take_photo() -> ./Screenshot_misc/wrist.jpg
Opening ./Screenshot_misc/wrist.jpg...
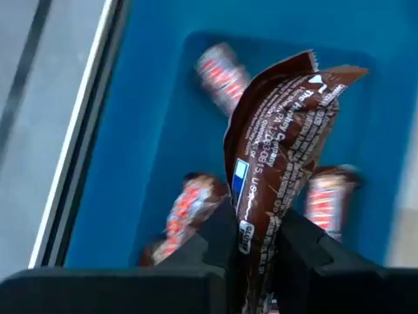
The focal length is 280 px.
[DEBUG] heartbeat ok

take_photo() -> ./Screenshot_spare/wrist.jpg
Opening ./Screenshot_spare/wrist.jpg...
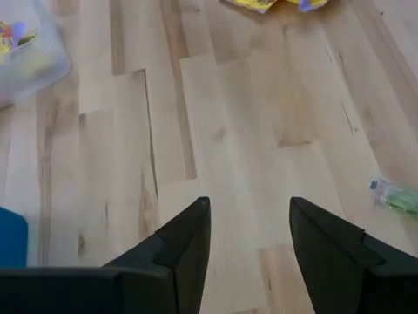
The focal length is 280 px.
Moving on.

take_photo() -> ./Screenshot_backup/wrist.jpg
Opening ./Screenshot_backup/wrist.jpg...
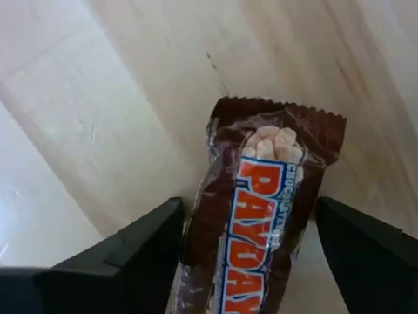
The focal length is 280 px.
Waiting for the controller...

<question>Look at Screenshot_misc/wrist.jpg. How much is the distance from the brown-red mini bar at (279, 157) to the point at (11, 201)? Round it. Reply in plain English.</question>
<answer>The brown-red mini bar at (279, 157) and the point at (11, 201) are 139 centimetres apart.</answer>
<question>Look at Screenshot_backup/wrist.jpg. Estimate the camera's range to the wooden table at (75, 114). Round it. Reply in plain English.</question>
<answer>In camera coordinates, the wooden table at (75, 114) has a depth of 10 centimetres.</answer>
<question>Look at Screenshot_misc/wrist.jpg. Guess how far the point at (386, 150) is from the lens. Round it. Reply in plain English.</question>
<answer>From the lens, the point at (386, 150) is about 20 centimetres away.</answer>
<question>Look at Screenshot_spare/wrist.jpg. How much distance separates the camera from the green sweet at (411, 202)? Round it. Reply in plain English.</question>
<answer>The image puts the green sweet at (411, 202) at a depth of 24 centimetres.</answer>
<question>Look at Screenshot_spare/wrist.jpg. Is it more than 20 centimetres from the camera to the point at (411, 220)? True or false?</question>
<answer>True.</answer>
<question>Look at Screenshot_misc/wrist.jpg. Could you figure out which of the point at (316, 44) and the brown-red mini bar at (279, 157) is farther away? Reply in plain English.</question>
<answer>Out of the point at (316, 44) and the brown-red mini bar at (279, 157), the one further from the camera is the point at (316, 44).</answer>
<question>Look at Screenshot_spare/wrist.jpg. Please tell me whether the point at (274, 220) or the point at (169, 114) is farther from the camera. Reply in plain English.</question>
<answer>In terms of distance to the camera, between the point at (274, 220) and the point at (169, 114) the larger belongs to the point at (169, 114).</answer>
